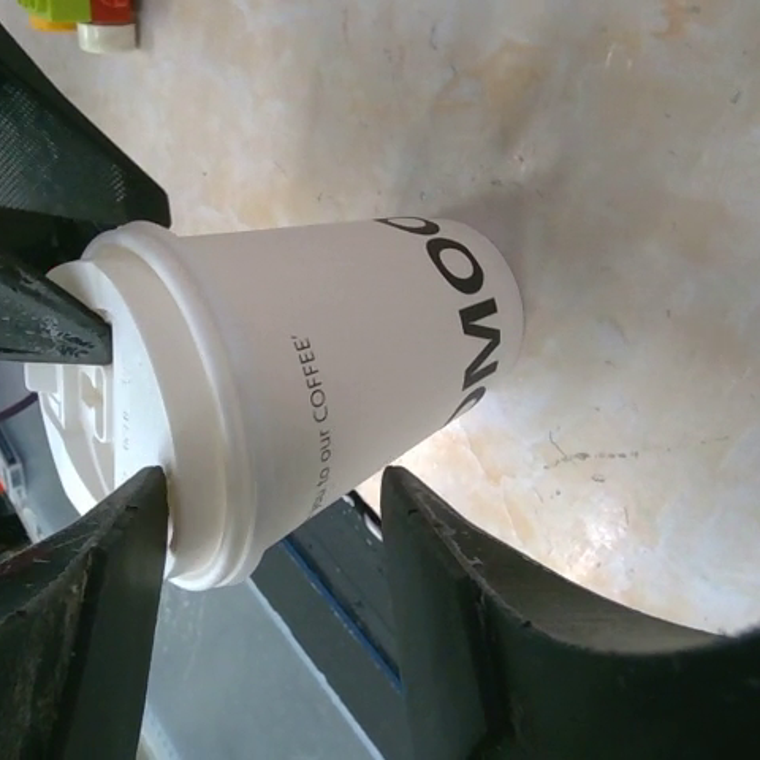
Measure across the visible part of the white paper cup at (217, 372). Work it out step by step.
Real size ≈ 12.4 cm
Edge pixels: (65, 487), (420, 220)
Size in pixels = √((420 − 65)² + (487 − 220)²) = 444 px
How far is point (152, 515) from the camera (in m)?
0.125
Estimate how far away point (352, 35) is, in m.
0.226
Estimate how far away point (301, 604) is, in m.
0.361
